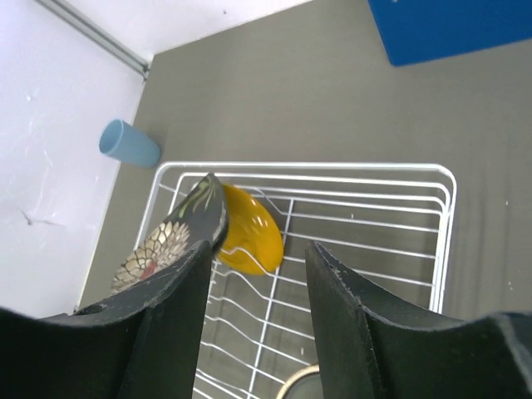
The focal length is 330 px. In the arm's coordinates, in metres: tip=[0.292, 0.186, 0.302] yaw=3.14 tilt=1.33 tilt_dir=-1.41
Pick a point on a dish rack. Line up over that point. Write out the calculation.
Dish rack: pixel (365, 218)
Spot straight below the gripper: (395, 303)
Gap right in the image ≈ -0.020 m
Gap up in the image ≈ 0.107 m
Image right, in the arm's axes = (cos(yaw), sin(yaw)) = (cos(3.14), sin(3.14)) = (-1.000, 0.002)
Image up, in the arm's axes = (-sin(yaw), cos(yaw)) = (-0.002, -1.000)
Move = gap right × image right + gap up × image up = -0.020 × (-1.000, 0.002) + 0.107 × (-0.002, -1.000) = (0.020, -0.107) m
Target = tip + move = (0.292, 0.186) + (0.020, -0.107) = (0.312, 0.079) m
Length of the move = √(0.020² + (-0.107)²) = 0.109 m
Lined up before moving (within 0.02 m)? 0.109 ≥ 0.02, so no
